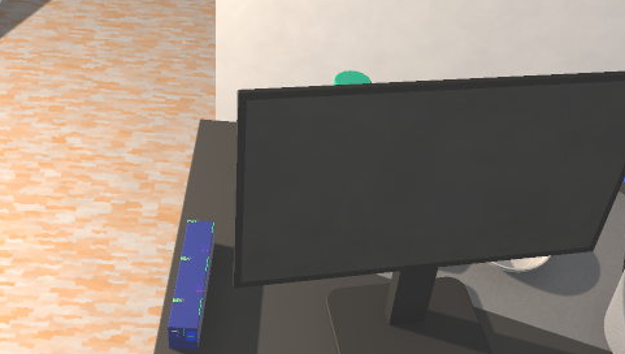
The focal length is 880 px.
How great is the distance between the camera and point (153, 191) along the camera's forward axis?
7.763ft

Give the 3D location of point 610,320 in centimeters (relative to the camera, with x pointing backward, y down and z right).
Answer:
(-128.3, 21.4, 44.2)

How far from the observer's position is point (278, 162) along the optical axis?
3.274 ft

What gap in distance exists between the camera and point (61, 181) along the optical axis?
7.774ft

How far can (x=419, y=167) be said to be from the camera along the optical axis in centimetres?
104.6

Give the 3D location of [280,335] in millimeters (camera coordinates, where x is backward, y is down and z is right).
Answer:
(-1262, 226, -46)

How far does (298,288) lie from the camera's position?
4.355 ft

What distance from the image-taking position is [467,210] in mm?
1116

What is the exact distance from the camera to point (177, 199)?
7.714ft

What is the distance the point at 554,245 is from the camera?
1.202m

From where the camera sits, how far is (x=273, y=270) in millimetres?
1125

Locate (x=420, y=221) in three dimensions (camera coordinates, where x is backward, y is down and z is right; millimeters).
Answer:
(-1115, 57, 138)
